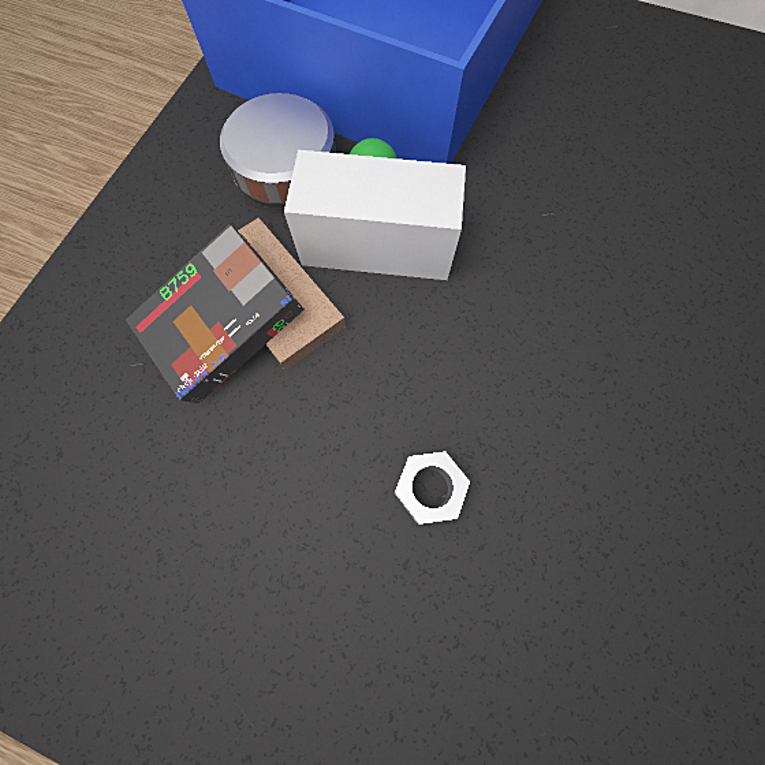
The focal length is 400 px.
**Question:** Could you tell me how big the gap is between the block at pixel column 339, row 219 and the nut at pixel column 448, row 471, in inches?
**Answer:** 5 inches

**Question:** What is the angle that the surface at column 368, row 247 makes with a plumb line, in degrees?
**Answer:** 0°

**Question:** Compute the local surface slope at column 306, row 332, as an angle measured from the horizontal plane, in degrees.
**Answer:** 1°

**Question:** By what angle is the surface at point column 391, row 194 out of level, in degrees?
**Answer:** 0°

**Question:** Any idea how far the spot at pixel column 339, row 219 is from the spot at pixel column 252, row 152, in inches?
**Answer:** 4 inches

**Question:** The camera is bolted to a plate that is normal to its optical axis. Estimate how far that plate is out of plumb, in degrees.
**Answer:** 73°

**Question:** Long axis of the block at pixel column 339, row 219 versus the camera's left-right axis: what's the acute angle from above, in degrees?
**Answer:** 7°

